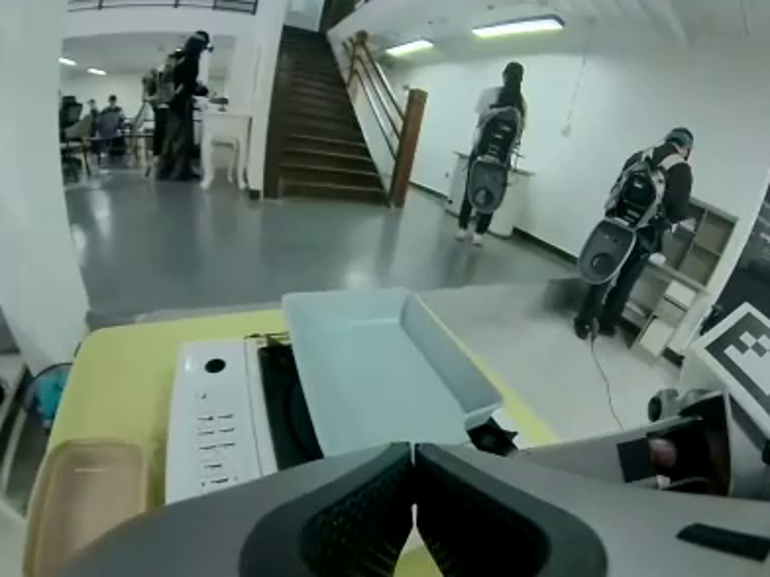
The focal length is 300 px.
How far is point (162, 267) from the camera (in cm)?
129.6
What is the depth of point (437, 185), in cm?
406.9
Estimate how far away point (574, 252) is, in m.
2.789
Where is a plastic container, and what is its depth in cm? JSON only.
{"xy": [384, 375], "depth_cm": 29.8}
